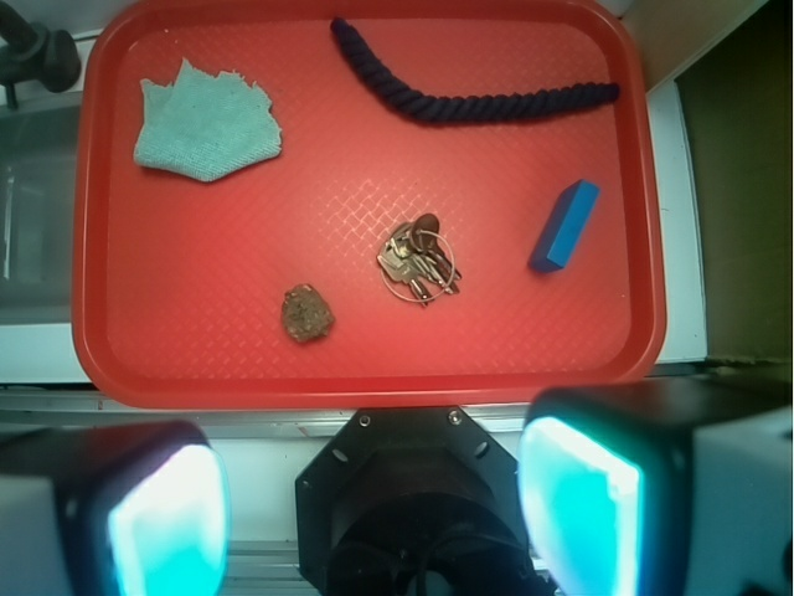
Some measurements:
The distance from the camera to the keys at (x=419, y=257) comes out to 11 inches.
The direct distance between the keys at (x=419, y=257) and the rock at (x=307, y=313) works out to 3 inches.
